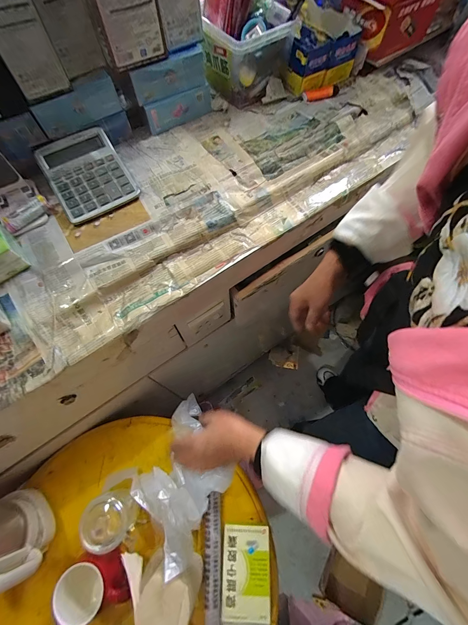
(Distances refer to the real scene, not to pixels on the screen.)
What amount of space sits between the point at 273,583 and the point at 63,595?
0.367m

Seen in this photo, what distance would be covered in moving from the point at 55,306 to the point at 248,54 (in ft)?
1.920

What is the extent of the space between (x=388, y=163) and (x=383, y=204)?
27.2cm

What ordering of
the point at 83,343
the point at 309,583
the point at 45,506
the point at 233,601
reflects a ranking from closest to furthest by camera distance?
the point at 83,343 < the point at 233,601 < the point at 45,506 < the point at 309,583

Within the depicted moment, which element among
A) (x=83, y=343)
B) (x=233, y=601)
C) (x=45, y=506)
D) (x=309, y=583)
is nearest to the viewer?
(x=83, y=343)

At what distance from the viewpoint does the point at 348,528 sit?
0.965 ft

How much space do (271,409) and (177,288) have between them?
966 millimetres

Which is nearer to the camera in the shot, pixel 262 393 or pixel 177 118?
pixel 177 118

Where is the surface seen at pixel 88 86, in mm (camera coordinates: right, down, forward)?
(-259, -400, 496)

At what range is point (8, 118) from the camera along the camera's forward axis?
0.447m

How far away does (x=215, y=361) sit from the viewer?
4.133 ft

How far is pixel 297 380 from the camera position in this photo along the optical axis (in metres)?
1.320

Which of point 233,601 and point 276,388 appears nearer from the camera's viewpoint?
point 233,601

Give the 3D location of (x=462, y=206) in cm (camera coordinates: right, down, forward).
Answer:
(19.3, -8.9, 23.7)

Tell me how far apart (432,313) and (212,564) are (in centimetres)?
59.6

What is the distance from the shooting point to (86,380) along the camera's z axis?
0.490 m

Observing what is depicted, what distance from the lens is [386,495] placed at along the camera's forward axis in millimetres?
274

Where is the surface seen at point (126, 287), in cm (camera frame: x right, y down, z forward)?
(-18.2, -4.2, 47.4)

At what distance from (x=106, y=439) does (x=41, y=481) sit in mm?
148

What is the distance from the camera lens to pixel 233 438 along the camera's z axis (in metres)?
0.405

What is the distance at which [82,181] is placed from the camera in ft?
1.665

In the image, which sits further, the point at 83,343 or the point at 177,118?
the point at 177,118

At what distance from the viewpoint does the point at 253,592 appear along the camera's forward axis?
51.3 cm
